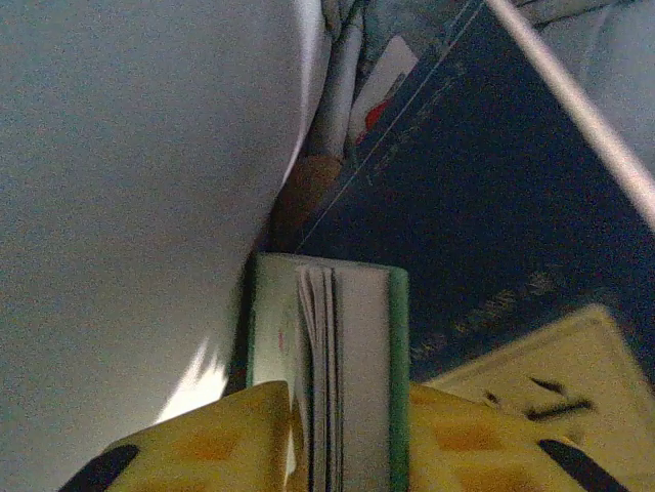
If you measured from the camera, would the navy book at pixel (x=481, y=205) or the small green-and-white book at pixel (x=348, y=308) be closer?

The small green-and-white book

